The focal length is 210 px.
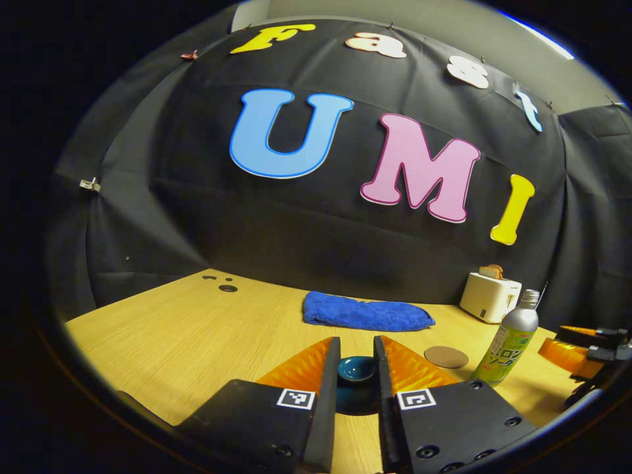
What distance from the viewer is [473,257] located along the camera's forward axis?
565 mm

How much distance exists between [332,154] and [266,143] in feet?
0.629

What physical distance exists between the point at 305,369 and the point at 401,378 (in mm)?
50

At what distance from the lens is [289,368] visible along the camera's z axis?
0.092 meters

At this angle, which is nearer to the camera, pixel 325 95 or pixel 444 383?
pixel 444 383

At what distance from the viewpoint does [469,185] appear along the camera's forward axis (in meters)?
0.511

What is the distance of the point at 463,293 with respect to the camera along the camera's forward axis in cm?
60.0

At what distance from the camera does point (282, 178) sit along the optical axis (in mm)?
550

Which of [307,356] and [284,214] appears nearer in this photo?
[307,356]

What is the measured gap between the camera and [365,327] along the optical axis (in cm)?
41.2

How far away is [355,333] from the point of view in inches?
15.38

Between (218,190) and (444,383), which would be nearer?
(444,383)

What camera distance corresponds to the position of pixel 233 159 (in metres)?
0.534

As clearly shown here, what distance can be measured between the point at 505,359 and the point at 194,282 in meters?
0.705

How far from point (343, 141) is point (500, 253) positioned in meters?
0.682

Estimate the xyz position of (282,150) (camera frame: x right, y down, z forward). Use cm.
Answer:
(-10.2, -27.0, 53.6)

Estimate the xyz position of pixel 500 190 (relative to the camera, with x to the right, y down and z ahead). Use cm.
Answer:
(60.2, -19.1, 48.9)

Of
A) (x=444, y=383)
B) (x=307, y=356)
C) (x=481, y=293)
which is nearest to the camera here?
(x=444, y=383)

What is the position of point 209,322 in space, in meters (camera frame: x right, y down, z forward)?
(-0.209, 0.173, 0.329)

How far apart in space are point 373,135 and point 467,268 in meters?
0.585

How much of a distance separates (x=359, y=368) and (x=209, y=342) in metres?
0.274

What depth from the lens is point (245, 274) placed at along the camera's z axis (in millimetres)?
635

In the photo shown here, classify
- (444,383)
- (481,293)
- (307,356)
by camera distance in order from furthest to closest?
(481,293) → (307,356) → (444,383)
